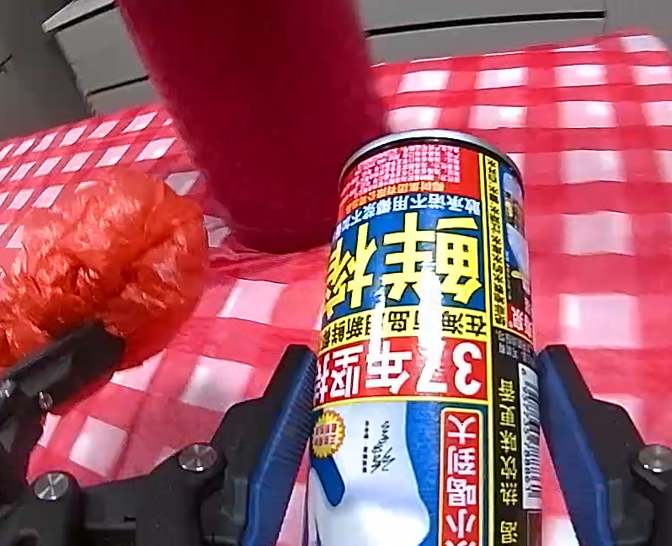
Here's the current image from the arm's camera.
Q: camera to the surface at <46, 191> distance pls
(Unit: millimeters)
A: 486 millimeters.
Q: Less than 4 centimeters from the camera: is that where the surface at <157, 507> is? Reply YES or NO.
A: NO.
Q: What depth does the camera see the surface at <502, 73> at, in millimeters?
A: 370 millimeters.
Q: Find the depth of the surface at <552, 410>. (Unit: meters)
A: 0.096 meters.
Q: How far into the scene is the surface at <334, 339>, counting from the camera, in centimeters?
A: 10.3 centimeters.
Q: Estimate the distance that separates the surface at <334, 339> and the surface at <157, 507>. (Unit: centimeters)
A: 4.8 centimeters.
